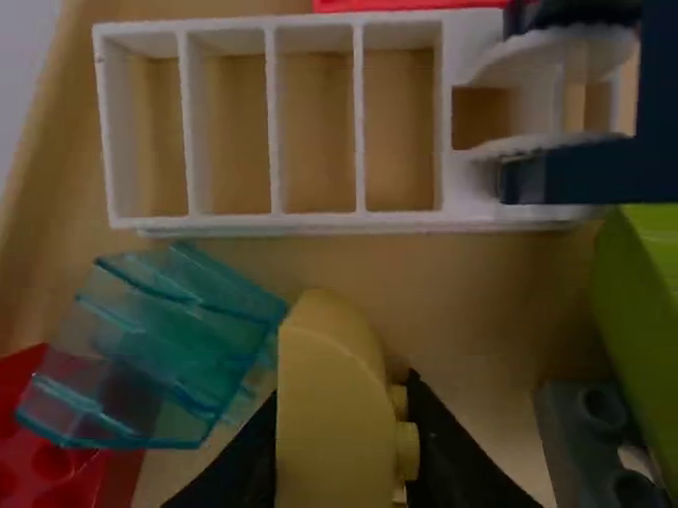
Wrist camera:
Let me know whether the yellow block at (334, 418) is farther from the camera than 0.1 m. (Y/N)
N
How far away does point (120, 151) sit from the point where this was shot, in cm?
Estimated at 8.2 cm.
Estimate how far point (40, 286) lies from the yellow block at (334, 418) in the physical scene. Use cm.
Best guess: 7.8 cm.
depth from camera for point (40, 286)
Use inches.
That's 3.8 in.
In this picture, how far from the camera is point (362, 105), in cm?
Point (362, 105) sits about 7.8 cm away.
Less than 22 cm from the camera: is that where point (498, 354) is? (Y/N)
Y
